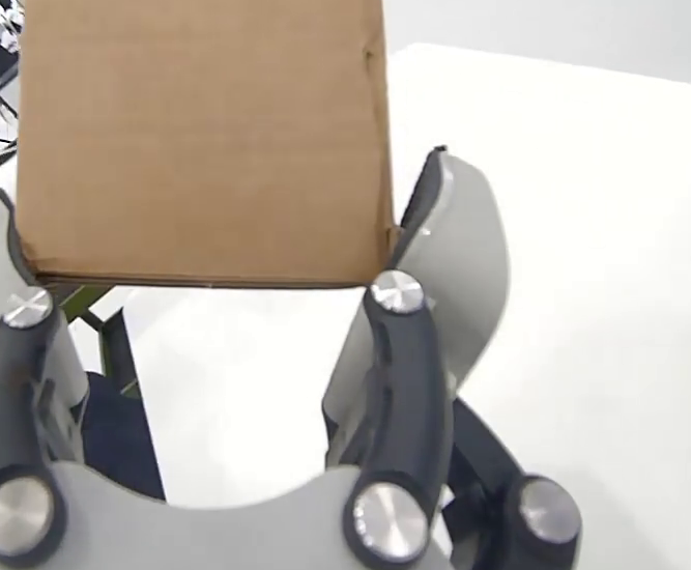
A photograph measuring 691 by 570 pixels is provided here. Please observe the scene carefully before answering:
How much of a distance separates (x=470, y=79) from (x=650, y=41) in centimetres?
108.8

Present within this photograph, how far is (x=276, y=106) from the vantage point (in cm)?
9.6

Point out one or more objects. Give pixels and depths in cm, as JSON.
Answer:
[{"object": "brown cardboard carton", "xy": [202, 95], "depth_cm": 9.3}]

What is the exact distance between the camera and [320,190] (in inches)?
3.87

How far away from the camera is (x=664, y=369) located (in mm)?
362

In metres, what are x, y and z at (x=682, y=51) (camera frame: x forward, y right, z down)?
(1.307, 0.856, -0.583)

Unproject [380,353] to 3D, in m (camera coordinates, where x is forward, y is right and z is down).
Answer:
(0.083, 0.005, 0.010)

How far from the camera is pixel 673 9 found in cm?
139.8

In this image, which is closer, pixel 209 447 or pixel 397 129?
pixel 209 447

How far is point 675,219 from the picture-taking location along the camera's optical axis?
1.338 feet

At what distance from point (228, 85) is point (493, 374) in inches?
14.11

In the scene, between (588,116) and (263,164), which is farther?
(588,116)

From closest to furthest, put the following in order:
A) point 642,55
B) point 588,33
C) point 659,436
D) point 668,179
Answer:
point 659,436
point 668,179
point 642,55
point 588,33

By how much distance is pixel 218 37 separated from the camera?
91 millimetres

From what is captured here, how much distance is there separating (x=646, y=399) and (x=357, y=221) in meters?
0.326

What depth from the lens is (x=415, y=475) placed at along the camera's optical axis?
0.232 feet

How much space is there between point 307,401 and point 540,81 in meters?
0.416

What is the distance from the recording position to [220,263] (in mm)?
98
